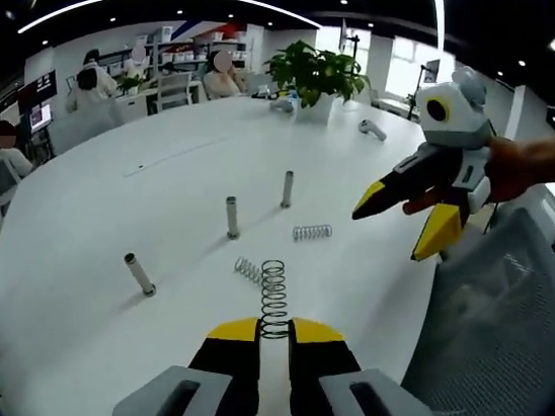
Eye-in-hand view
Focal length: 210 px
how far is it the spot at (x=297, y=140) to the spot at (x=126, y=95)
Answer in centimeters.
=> 338.1 cm.
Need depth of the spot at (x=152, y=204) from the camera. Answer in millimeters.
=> 314 mm.
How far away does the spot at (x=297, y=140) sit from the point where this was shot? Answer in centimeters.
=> 59.8 cm.
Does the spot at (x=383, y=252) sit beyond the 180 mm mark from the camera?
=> Yep.
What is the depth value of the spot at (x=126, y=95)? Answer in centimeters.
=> 237.0 cm.
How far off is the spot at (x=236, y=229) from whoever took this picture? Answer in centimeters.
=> 26.6 cm.
